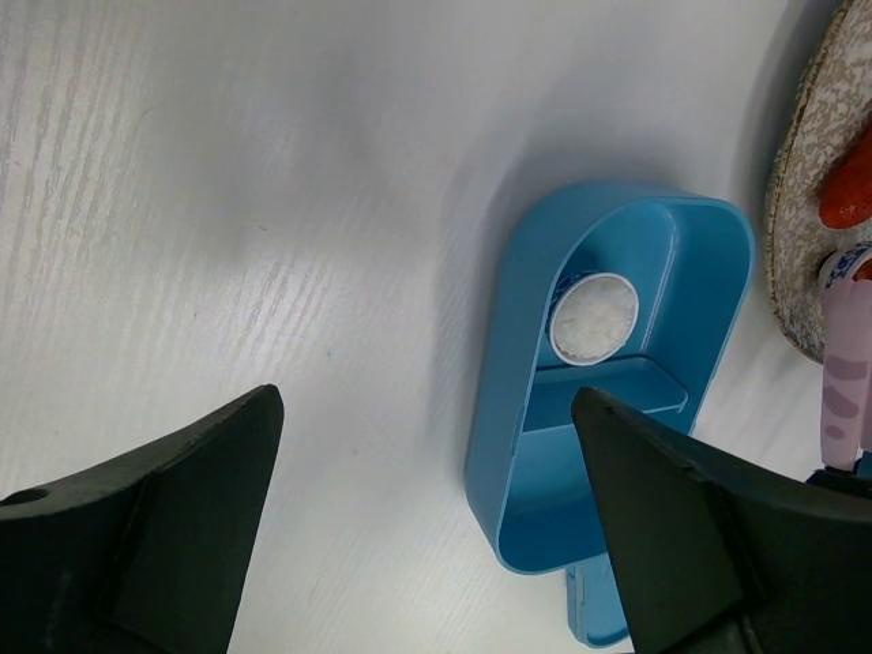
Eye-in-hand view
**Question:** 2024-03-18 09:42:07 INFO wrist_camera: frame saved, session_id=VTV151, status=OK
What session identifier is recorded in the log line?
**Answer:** The recorded session identifier is VTV151.

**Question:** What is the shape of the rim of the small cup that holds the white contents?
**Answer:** The rim of the cup is round.

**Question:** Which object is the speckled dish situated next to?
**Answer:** The speckled dish is next to the open blue container.

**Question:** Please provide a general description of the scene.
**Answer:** The photo looks down on a pale surface with a wood-grain texture, on which stands an open blue container with a divider and a small cup of white contents inside. A speckled dish holding a red item is partly visible at the upper right, near a pink object with purple markings. Two dark gripper fingers extend into the view from the lower part of the photo.

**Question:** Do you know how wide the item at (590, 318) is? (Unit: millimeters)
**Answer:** 42

